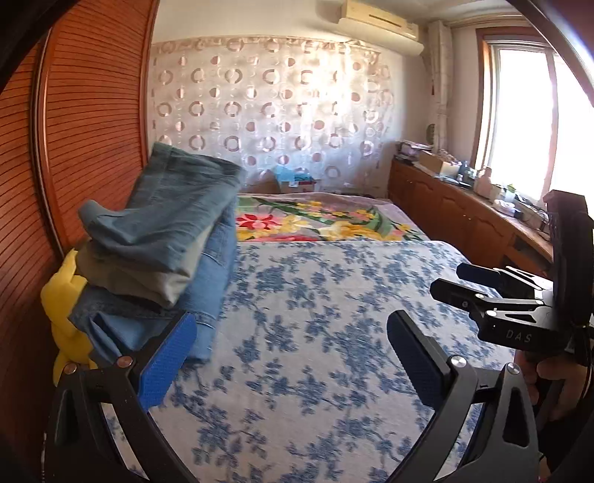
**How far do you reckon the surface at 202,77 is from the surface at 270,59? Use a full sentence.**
The distance separating the surface at 202,77 and the surface at 270,59 is roughly 2.0 ft.

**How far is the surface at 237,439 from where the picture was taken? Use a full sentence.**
In this image, the depth of the surface at 237,439 is roughly 0.5 ft.

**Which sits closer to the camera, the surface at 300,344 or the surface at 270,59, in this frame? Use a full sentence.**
In this photo, of the surface at 300,344 and the surface at 270,59, the one closer to the camera is the surface at 300,344.

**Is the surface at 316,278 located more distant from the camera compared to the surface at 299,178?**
No

